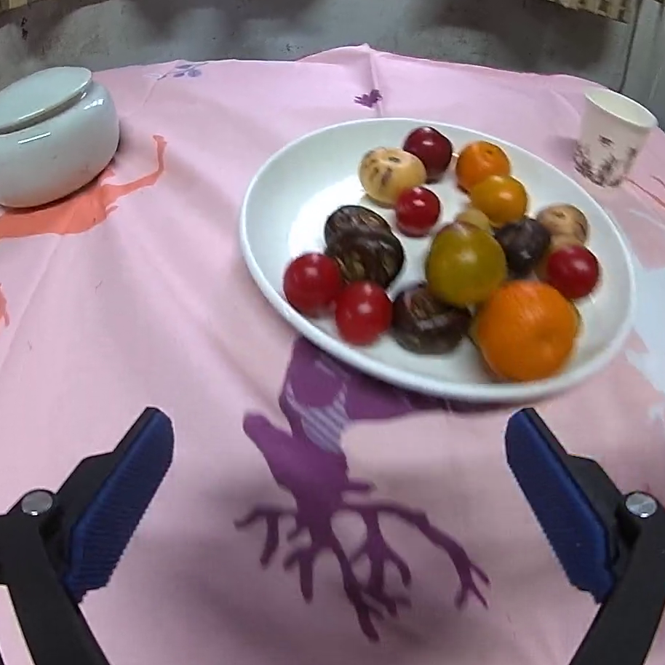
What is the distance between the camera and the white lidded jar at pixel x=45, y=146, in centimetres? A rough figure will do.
Its depth is about 27 cm.
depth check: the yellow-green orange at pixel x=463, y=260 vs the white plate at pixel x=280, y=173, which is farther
The white plate is the more distant one.
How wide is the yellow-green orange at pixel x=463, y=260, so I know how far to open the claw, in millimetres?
I'd estimate 39 mm.
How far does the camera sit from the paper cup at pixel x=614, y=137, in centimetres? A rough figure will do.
Close to 31 cm.
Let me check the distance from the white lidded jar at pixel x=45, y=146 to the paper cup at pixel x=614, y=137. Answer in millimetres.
It's about 458 mm.
